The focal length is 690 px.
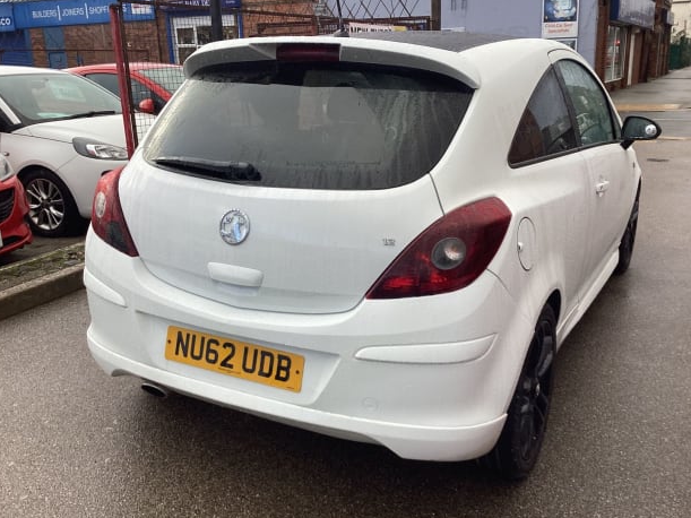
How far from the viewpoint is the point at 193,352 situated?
242 centimetres

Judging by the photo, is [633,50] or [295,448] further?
[633,50]

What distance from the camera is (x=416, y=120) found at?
7.46 ft

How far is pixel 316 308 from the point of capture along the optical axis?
88.0 inches

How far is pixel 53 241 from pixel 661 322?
5112 millimetres

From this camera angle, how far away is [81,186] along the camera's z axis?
20.4 feet

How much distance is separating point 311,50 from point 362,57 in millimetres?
189

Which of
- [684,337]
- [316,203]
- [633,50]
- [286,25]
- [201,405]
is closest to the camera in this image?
[316,203]

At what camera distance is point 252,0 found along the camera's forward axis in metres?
23.9

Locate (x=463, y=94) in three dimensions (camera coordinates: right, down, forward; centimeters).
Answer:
(40, -56, 234)

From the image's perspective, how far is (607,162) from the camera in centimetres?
371

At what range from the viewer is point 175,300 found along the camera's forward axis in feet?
7.99

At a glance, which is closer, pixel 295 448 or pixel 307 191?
pixel 307 191

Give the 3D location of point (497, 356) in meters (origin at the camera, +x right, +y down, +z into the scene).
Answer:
(0.49, 0.32, 2.21)

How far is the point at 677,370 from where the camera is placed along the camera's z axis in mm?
3562

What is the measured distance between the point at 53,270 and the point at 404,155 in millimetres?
3595

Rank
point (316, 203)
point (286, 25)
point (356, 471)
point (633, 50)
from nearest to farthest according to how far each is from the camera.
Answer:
point (316, 203) < point (356, 471) < point (286, 25) < point (633, 50)

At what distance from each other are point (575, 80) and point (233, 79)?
1809 mm

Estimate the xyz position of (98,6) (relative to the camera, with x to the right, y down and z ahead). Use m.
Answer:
(-8.96, -9.18, 25.22)

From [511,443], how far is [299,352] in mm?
874

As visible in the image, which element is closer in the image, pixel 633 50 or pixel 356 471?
pixel 356 471

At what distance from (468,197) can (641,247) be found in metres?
4.38

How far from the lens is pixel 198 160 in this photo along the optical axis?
8.15ft
